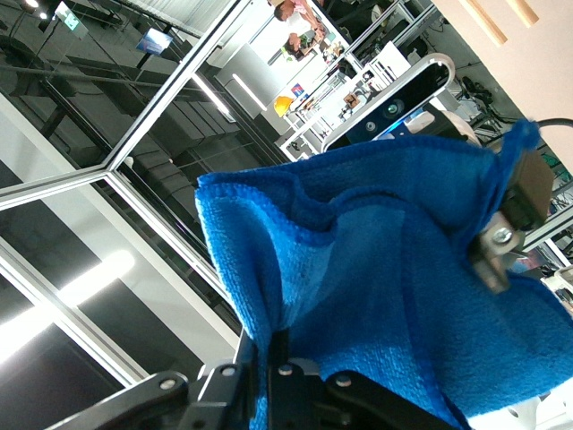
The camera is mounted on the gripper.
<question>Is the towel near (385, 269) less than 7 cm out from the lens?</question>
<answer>no</answer>
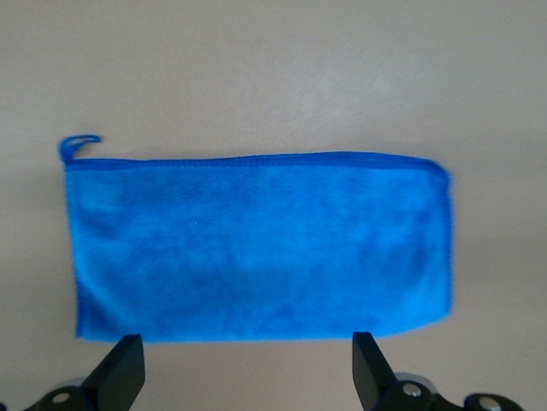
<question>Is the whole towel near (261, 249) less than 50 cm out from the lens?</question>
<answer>yes</answer>
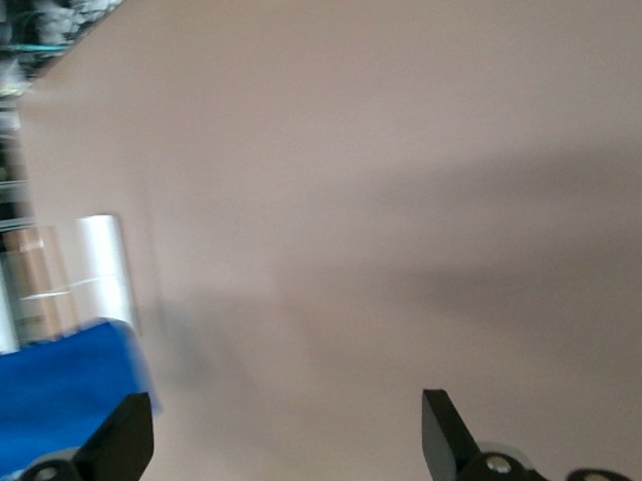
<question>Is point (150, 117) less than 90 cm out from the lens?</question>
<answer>yes</answer>
